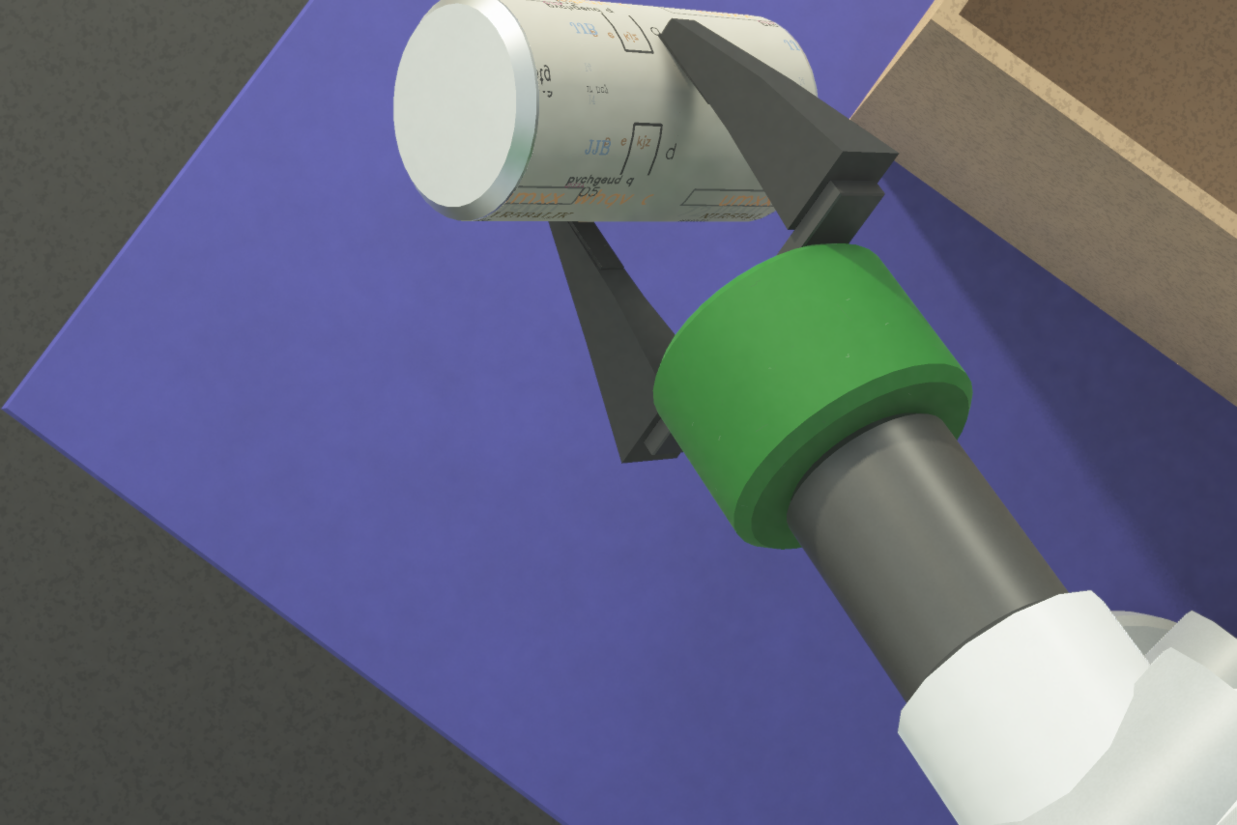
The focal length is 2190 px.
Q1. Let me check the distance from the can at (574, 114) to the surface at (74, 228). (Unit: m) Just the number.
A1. 1.18

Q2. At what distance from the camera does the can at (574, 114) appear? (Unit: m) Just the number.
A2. 0.62

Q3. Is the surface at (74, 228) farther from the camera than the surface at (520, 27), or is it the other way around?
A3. surface at (74, 228)

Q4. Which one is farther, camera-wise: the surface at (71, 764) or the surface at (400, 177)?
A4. surface at (71, 764)

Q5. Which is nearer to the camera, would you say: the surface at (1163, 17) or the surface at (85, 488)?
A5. surface at (1163, 17)

